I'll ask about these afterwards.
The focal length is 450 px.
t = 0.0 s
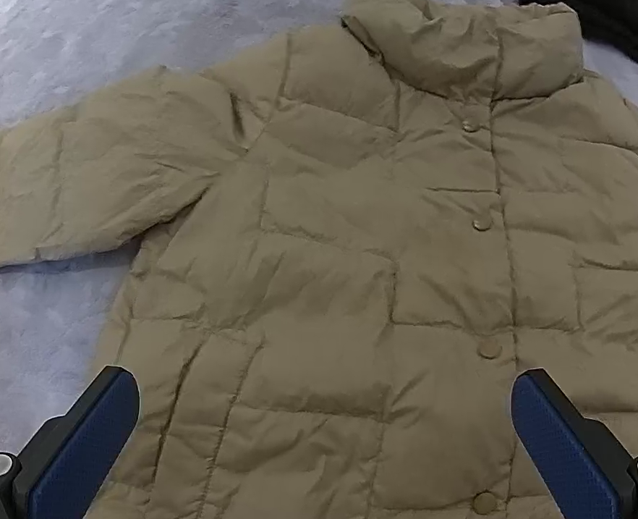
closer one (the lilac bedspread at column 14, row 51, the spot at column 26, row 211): the spot at column 26, row 211
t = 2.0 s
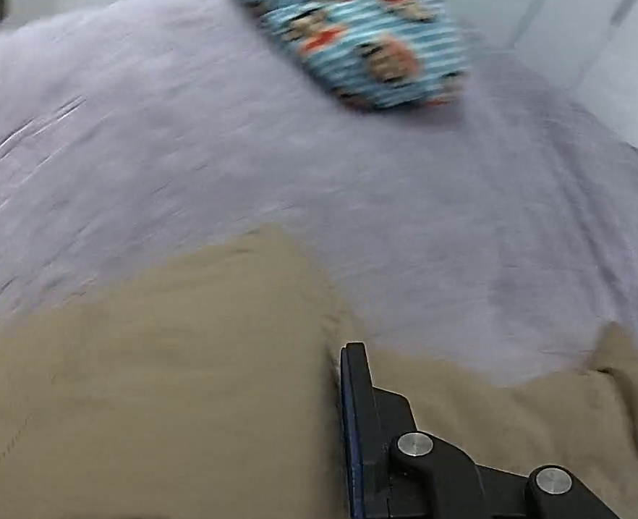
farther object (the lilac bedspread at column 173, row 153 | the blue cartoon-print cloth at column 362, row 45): the blue cartoon-print cloth
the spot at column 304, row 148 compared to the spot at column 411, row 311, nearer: the spot at column 411, row 311
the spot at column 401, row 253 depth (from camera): 36.2 centimeters
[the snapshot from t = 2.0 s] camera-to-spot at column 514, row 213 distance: 51.4 centimeters
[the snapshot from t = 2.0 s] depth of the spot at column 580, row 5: 146.1 centimeters
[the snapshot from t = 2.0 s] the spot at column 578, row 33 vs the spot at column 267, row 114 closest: the spot at column 267, row 114
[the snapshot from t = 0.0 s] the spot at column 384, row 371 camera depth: 26.0 centimeters
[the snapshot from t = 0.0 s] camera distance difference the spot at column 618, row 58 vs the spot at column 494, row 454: 16.6 centimeters
